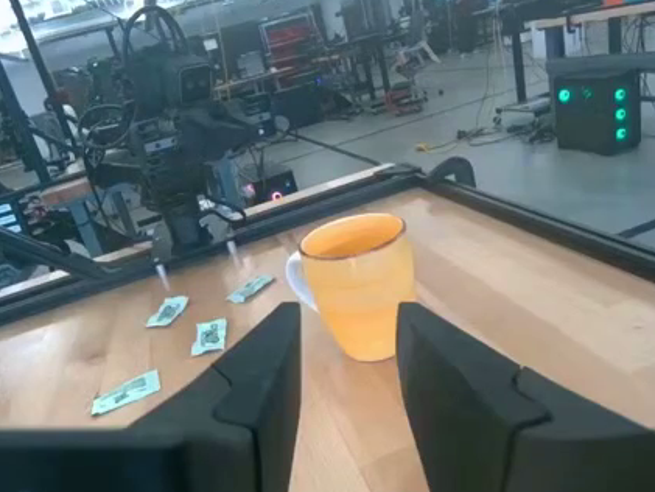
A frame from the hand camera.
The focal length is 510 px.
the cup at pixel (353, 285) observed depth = 377 millimeters
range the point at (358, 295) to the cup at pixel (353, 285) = 9 millimeters
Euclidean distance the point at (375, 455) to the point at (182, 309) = 349 millimeters
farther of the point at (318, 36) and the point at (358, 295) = The point at (318, 36)
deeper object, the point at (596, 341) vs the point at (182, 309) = The point at (182, 309)
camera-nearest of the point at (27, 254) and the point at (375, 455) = The point at (375, 455)
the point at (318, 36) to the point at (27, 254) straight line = 4256 millimeters
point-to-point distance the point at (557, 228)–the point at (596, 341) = 193 millimeters
